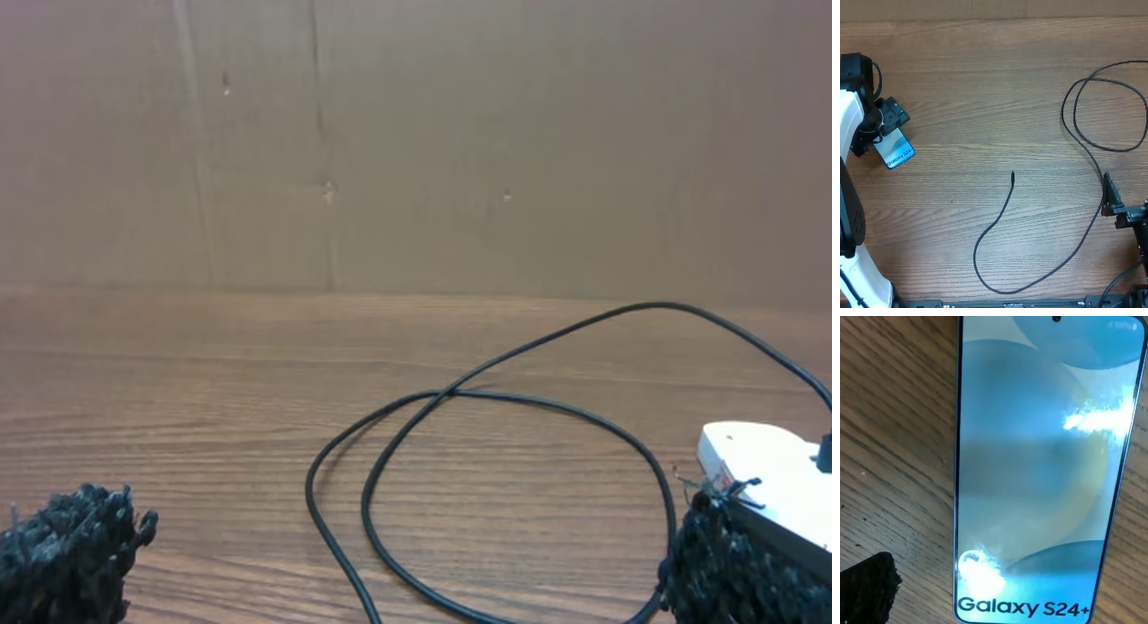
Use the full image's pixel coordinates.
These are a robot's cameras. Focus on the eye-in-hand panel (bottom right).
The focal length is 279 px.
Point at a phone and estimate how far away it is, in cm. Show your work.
Position in the image: (1044, 462)
Edge pixels: (954, 467), (1122, 471)
Span in pixels = sqrt((1122 - 954)**2 + (471 - 467)**2) = 168 px
True span ~ 7.5 cm
Distance from the camera = focal length * true span / span in pixels = 279 * 7.5 / 168 = 12.5 cm
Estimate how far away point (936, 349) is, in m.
0.115
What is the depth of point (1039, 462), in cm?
12.2
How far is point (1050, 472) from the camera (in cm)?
12.4
